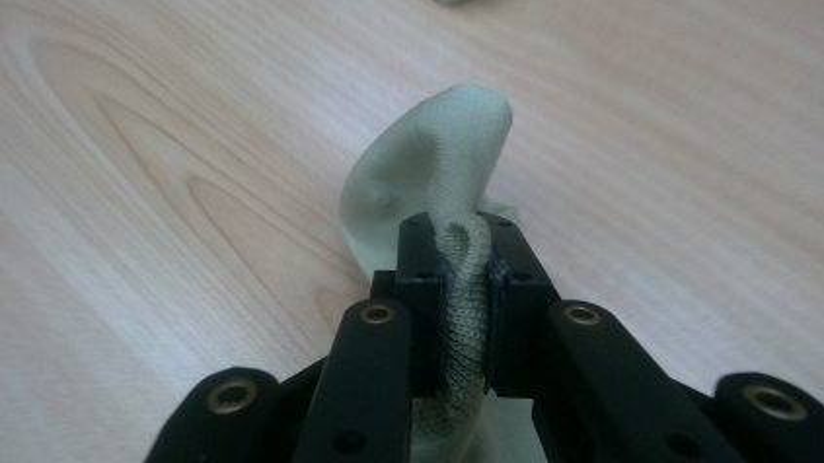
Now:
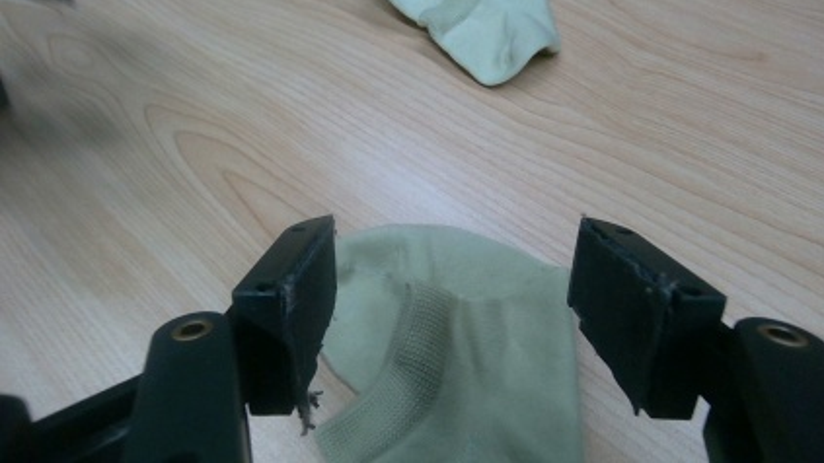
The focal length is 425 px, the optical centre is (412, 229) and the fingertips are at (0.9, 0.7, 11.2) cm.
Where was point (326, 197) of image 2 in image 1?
[232, 137]
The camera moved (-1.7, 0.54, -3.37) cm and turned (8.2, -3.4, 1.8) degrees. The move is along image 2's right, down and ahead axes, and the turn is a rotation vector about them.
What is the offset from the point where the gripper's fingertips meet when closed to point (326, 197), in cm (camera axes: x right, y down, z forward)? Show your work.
Same point in image 1: (232, 137)
Lens distortion: small
Without the rotation = (232, 137) rotated by (-8.2, 3.4, -1.8) degrees = (262, 206)
Parallax in x = 262 - 326 = -64 px
Pixels from centre = 262 - 412 = -150 px
Depth = (focal length * move right - pixels from centre * move ahead) / parallax = (425 * (-1.7) - (-150) * (-3.37)) / (-64) = (-722.5 - 505.5) / (-64) = -1228 / (-64) = 19.2 cm
Right of the camera = (x - centre x) * depth / focal length = (326 - 412) * 19.2 / 425 = -3.9 cm
Down from the camera = (y - centre y) * depth / focal length = (197 - 229) * 19.2 / 425 = -1.4 cm
From the fingertips = (right, down, depth) - fingertips = (-3.9, -1.4, 19.2) - (0.9, 0.7, 11.2) = (-4.8, -2.1, 8.0) cm
Between the fingers? no
